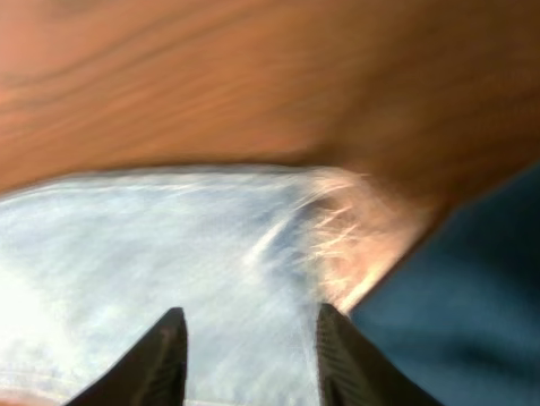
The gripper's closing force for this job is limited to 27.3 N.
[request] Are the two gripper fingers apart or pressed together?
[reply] Apart
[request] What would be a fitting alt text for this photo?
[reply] A blurry wrist-camera view of pale blue and dark blue fabric on a brown wooden surface, with two dark gripper fingers at the bottom.
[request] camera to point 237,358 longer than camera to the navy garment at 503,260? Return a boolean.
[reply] true
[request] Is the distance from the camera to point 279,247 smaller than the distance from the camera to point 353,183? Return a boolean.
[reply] false
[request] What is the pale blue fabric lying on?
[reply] The pale blue fabric is lying on a brown, wood-like surface.
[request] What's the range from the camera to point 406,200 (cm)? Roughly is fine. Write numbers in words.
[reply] twelve centimetres
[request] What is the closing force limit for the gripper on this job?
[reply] The gripper's closing force is limited to 27.3 N.
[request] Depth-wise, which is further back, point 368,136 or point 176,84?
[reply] point 176,84
